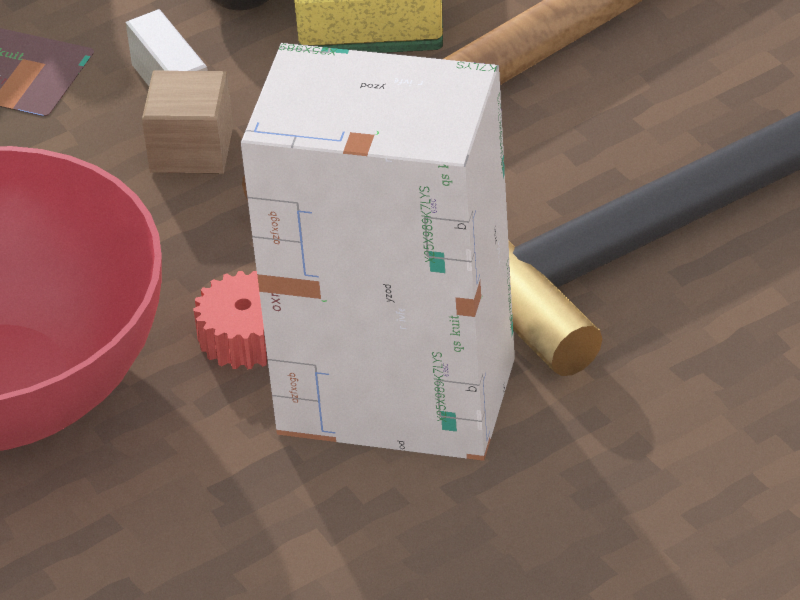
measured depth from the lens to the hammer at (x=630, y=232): 1.52 m
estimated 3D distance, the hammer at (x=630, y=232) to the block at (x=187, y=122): 0.22 m
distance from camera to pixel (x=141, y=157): 1.61 m
